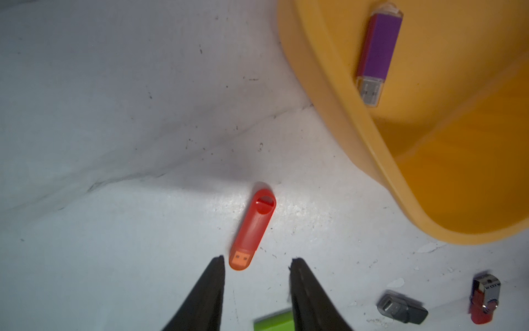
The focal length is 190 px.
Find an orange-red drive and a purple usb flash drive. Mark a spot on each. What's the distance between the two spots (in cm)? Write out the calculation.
Orange-red drive: pixel (253, 226), depth ≈ 13.3 cm
Purple usb flash drive: pixel (378, 48), depth ≈ 10.6 cm
Offset across the image ≈ 12.6 cm
Depth offset = 13.3 − 10.6 = 2.7 cm
Total distance = √(offset across the image² + depth offset²) = √(12.6² + 2.7²) = 12.9 cm
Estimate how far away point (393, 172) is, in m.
0.066
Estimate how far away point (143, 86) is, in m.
0.108
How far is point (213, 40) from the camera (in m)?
0.106
